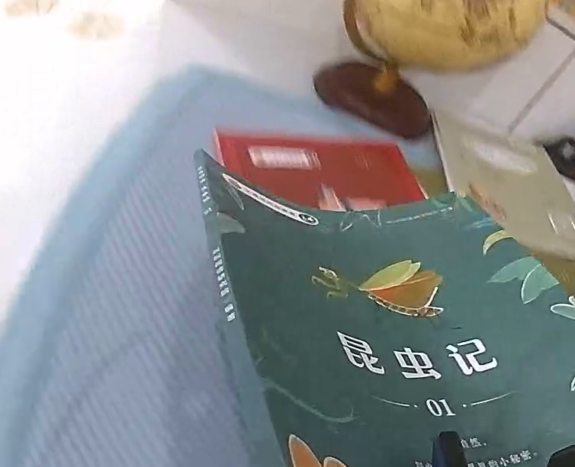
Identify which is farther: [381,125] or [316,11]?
[316,11]

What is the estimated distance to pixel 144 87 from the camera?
1.295 feet

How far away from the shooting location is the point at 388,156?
0.403 m

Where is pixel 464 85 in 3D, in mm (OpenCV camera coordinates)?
(219, -203, 567)

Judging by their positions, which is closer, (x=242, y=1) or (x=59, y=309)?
(x=59, y=309)

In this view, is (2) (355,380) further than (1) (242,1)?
No

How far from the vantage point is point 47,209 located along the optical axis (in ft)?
0.908

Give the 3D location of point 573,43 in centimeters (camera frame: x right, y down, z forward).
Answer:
(33.9, -26.3, 48.4)

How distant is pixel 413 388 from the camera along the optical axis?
0.137 m

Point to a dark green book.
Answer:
(397, 353)

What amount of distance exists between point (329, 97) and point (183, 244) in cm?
25.3

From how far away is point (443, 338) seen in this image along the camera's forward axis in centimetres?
16.1

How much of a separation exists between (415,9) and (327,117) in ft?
0.431

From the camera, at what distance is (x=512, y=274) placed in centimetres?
19.1

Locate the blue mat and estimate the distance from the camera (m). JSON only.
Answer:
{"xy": [92, 353], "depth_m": 0.221}

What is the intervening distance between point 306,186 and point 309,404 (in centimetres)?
25.5

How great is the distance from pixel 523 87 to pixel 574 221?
227mm

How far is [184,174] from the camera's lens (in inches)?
12.78

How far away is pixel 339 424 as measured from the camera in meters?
0.104
